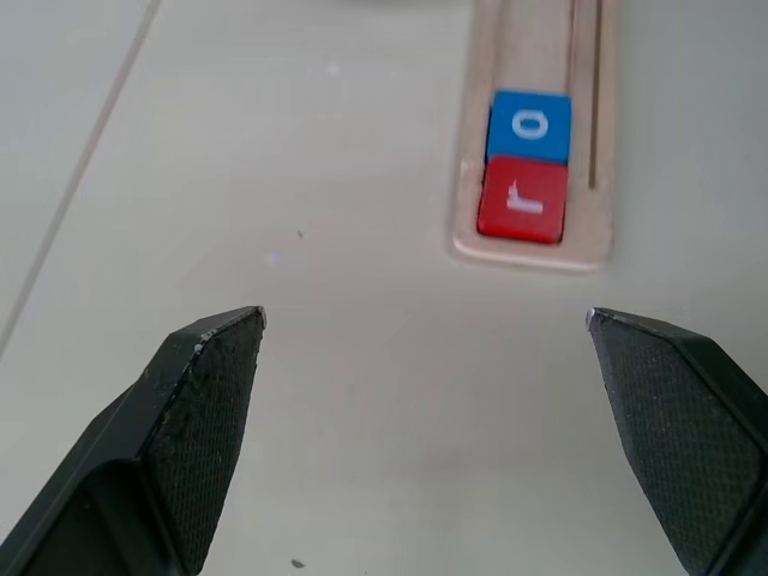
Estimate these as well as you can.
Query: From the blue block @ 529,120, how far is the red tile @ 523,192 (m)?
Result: 0.030 m
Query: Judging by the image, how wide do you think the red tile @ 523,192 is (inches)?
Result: 1.1 in
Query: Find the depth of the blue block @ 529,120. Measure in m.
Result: 0.177 m
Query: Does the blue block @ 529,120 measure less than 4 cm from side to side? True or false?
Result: true
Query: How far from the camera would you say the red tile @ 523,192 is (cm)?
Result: 16.9 cm
